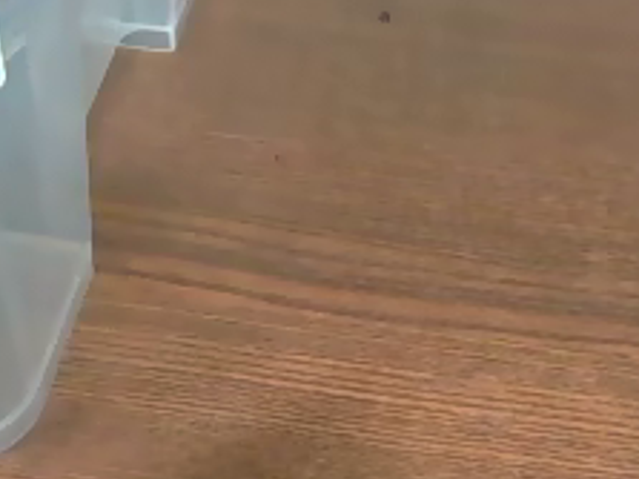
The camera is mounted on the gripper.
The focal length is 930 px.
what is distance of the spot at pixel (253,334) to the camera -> Maybe 26.3 centimeters.
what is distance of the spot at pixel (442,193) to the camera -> Maybe 30.5 centimeters.
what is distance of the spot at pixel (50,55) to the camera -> Maybe 21.2 centimeters.
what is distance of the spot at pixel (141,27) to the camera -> Maybe 34.3 centimeters.
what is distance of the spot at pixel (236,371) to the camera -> Maybe 25.4 centimeters.
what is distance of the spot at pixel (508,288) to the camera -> Maybe 28.0 centimeters.
